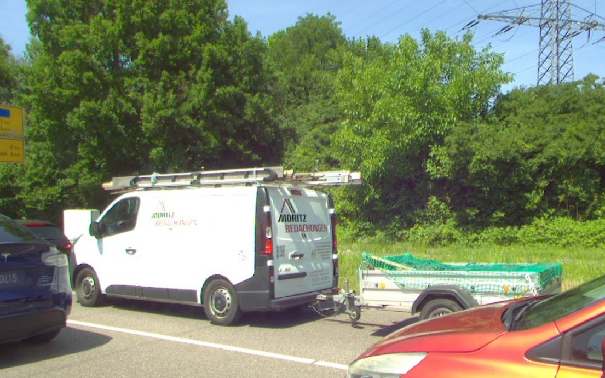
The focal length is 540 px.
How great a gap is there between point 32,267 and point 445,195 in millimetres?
15387

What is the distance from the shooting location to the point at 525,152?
16902mm

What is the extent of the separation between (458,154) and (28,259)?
1460 cm

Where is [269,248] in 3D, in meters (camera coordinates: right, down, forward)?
(-0.43, 0.77, 7.26)

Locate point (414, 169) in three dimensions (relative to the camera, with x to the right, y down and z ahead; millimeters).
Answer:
(4155, -683, 19550)

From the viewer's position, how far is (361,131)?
20.3 m

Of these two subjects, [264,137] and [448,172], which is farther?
[264,137]

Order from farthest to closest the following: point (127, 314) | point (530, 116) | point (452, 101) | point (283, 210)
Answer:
point (452, 101)
point (530, 116)
point (127, 314)
point (283, 210)

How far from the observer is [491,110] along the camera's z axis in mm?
21502

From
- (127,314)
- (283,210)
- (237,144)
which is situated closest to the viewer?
(283,210)

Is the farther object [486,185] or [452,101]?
[452,101]

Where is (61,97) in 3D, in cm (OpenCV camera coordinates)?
(-1045, -380, 2463)

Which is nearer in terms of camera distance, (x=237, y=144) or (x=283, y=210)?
(x=283, y=210)

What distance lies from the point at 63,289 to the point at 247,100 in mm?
20910

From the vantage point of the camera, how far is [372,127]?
72.2 feet

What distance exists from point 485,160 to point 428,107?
3501 mm

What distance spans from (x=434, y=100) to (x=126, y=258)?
45.9 feet

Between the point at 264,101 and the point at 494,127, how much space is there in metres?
12.0

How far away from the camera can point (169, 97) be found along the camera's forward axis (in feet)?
76.1

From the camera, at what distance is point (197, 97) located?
921 inches

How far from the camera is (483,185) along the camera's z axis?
57.2 ft

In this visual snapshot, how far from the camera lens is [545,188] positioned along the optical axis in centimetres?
1719

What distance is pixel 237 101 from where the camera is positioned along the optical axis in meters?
26.4
